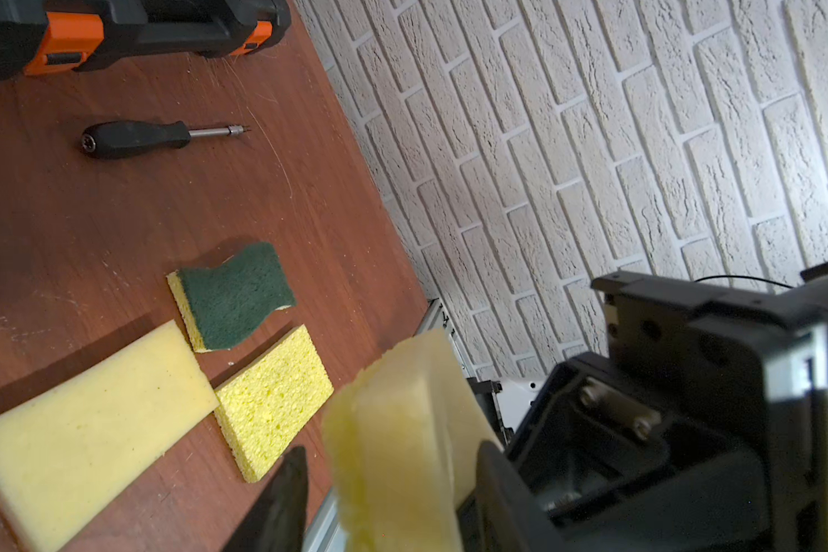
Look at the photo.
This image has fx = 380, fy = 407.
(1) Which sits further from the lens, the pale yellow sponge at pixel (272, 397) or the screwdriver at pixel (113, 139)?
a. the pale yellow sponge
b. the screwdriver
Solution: a
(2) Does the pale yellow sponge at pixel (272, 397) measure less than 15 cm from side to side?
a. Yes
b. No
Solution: a
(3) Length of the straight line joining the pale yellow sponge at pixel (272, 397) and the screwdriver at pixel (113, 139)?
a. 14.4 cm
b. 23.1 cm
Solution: b
